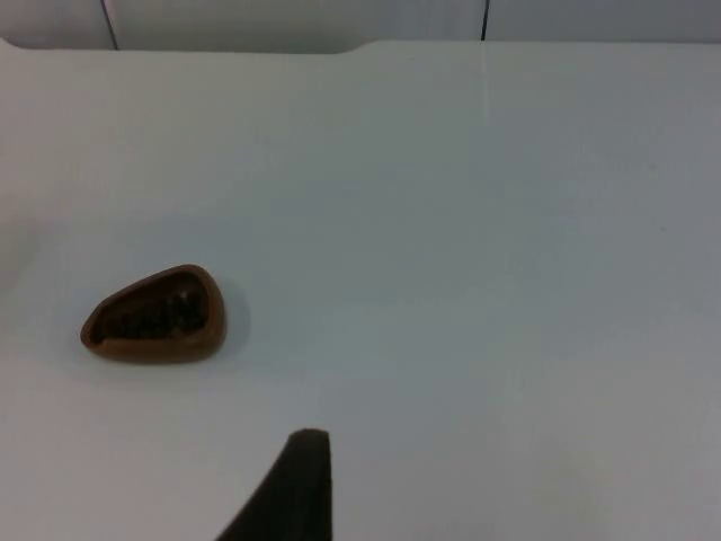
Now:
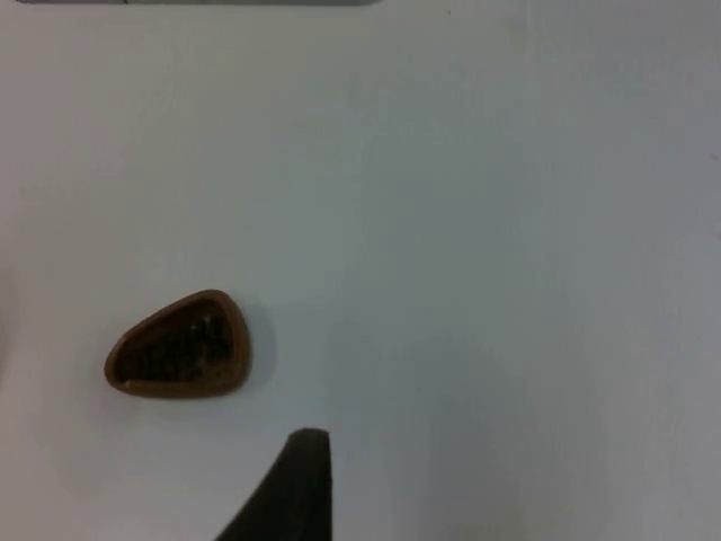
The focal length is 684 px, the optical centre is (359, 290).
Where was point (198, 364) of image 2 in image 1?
[173, 333]
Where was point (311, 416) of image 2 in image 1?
[282, 381]
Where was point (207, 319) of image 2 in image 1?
[184, 296]
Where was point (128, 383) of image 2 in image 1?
[104, 344]
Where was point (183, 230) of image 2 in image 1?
[165, 227]
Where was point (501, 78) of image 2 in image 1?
[462, 115]
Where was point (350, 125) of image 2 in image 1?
[325, 148]
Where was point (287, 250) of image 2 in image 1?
[264, 244]
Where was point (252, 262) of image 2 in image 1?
[230, 253]
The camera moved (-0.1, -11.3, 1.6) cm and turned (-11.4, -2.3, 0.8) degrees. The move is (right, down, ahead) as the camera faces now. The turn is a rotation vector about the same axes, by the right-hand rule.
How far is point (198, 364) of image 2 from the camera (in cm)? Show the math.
Match in image 1: (173, 333)
Lens distortion: small
Corrected for the turn = (173, 333) rotated by (11.4, 2.3, -0.8) degrees = (201, 199)
Shift in y = 199 - 364 = -165 px
Pixels from centre = 199 - 290 = -91 px
Depth = (focal length * move down - pixels from centre * move ahead) / shift = (684 * (-11.3) - (-91) * 1.6) / (-165) = (-7729.2 - (-145.6)) / (-165) = -7583.6 / (-165) = 46.0 cm
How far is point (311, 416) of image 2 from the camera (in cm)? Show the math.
Match in image 1: (282, 381)
Lens distortion: small
Corrected for the turn = (282, 381) rotated by (11.4, 2.3, -0.8) degrees = (311, 245)
Shift in y = 245 - 416 = -171 px
Pixels from centre = 245 - 290 = -45 px
Depth = (focal length * move down - pixels from centre * move ahead) / shift = (684 * (-11.3) - (-45) * 1.6) / (-171) = (-7729.2 - (-72)) / (-171) = -7657.2 / (-171) = 44.8 cm
